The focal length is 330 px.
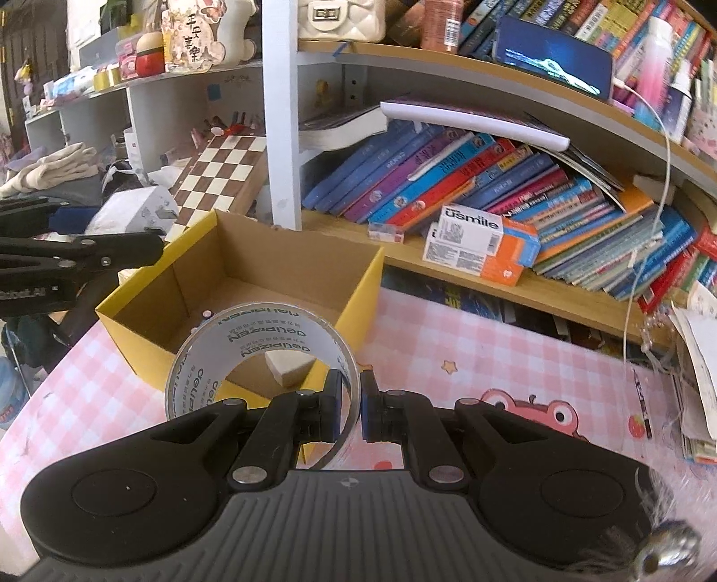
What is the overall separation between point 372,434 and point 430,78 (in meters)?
0.621

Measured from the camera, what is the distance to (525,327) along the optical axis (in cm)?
53.6

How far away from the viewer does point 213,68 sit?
1.160 ft

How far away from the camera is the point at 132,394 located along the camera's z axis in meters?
0.328

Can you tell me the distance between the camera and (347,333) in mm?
307

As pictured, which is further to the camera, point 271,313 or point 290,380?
point 290,380

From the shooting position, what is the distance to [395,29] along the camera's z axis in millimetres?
316

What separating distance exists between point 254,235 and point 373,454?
0.973 ft

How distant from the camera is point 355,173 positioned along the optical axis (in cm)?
48.9

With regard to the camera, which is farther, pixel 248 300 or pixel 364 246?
pixel 248 300

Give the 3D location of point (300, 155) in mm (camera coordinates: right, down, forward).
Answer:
(-67, -202, 437)

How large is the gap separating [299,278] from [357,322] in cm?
13.0

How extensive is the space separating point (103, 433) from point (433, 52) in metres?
0.561

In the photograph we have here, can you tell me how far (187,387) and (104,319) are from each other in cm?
23.0

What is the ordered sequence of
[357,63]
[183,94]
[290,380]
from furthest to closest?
[183,94], [357,63], [290,380]

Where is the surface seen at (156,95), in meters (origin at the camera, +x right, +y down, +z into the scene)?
(-0.423, -0.449, 0.547)

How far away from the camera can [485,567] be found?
3.3 centimetres

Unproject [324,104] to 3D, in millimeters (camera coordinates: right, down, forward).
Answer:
(-42, -336, 507)

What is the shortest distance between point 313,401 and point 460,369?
330 mm

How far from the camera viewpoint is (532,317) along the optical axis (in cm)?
55.5

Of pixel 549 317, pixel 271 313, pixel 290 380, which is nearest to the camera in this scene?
pixel 271 313

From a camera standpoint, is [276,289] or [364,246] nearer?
[364,246]

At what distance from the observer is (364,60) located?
0.400m
